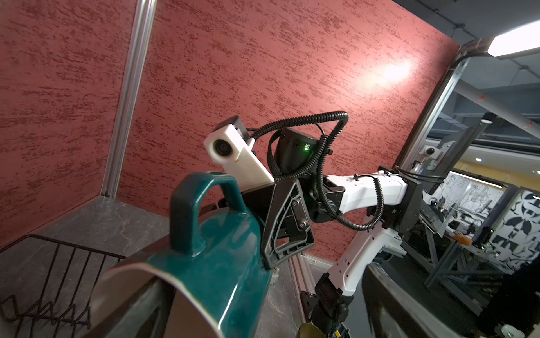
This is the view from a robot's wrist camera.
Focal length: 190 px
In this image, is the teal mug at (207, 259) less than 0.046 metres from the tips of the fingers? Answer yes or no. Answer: Yes.
